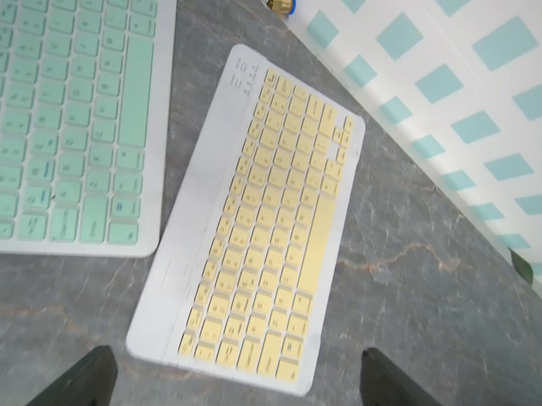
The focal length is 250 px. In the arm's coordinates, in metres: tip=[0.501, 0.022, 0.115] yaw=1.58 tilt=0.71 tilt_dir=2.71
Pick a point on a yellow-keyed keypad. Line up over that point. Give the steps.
Yellow-keyed keypad: pixel (262, 234)
Spot straight below the gripper: (189, 314)
Offset right in the image ≈ 0.059 m
Offset up in the image ≈ 0.056 m
Image right, in the arm's axes = (cos(yaw), sin(yaw)) = (cos(1.58), sin(1.58)) = (-0.009, 1.000)
Image up, in the arm's axes = (-sin(yaw), cos(yaw)) = (-1.000, -0.009)
Move = offset right × image right + offset up × image up = 0.059 × (-0.009, 1.000) + 0.056 × (-1.000, -0.009) = (-0.057, 0.058) m
Goal = tip + move = (0.501, 0.022) + (-0.057, 0.058) = (0.444, 0.080) m
Length of the move = √((-0.057)² + 0.058²) = 0.081 m
Lined up to begin with (within 0.02 m)? 0.081 ≥ 0.02, so no
